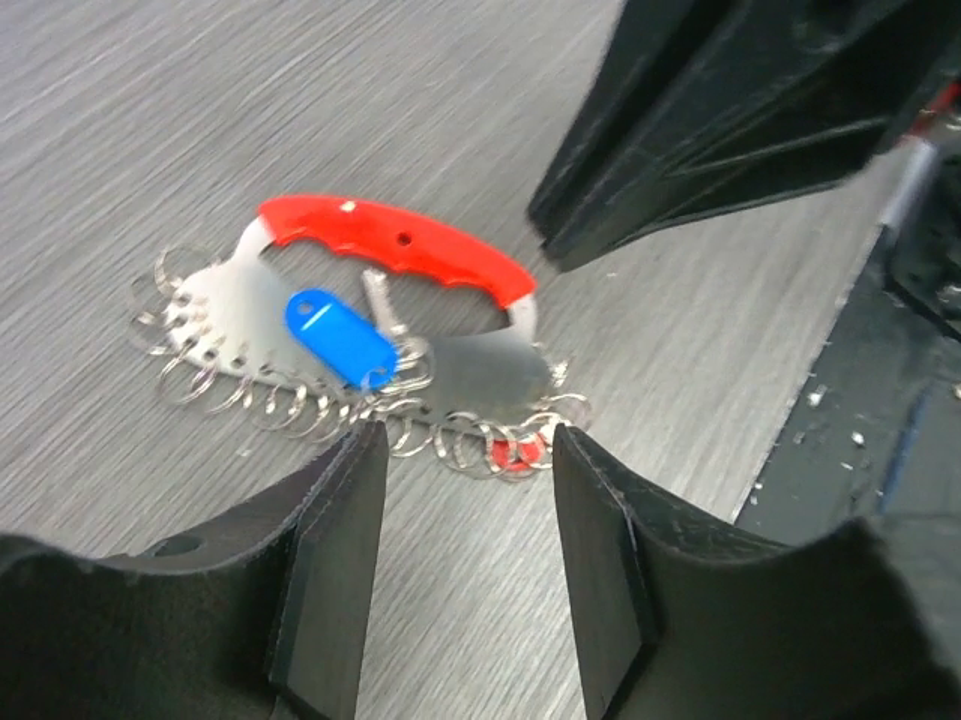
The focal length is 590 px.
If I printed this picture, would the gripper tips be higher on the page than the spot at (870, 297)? No.
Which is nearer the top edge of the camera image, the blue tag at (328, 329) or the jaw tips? The blue tag at (328, 329).
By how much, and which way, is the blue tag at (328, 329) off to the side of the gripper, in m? 0.054 m to the left.
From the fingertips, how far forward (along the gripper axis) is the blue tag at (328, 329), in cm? Approx. 7.0 cm.
